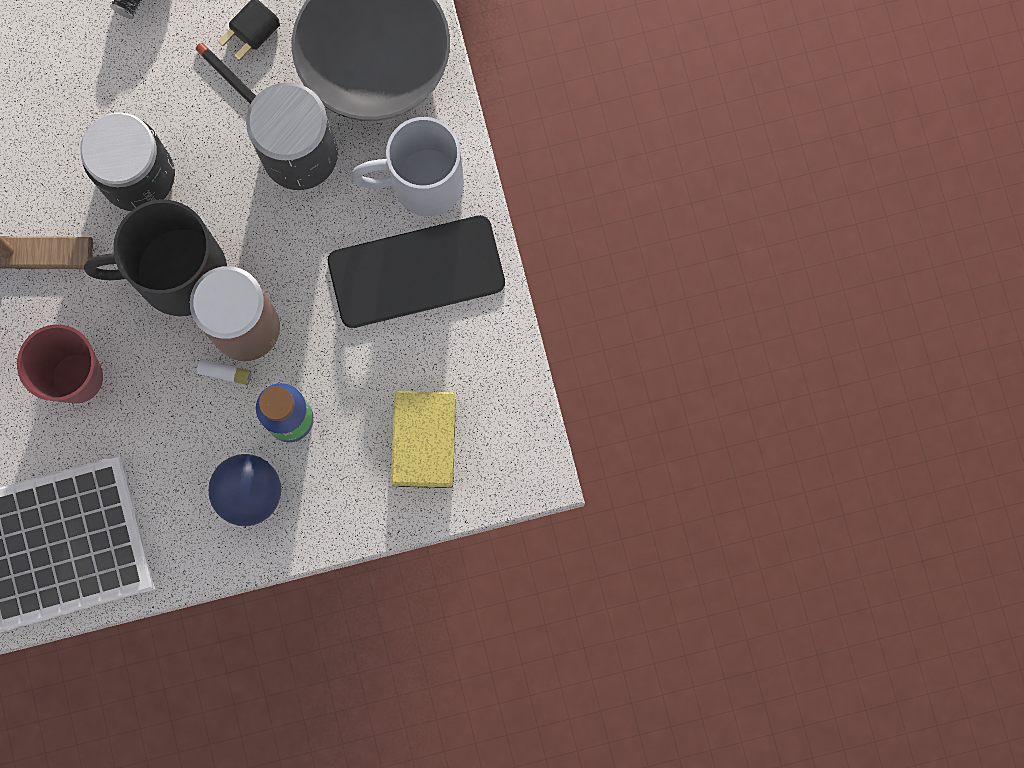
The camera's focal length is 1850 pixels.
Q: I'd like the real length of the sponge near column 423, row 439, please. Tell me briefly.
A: It measures roughly 0.09 m.
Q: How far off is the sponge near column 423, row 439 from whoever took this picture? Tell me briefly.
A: I'd estimate 1.72 m.
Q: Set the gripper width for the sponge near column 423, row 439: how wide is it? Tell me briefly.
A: About 0.06 m, judging by the image.
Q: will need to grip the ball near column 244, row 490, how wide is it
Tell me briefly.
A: My estimate is 0.07 m.
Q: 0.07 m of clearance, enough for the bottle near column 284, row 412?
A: yep
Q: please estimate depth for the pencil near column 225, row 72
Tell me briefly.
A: 1.80 m or so.
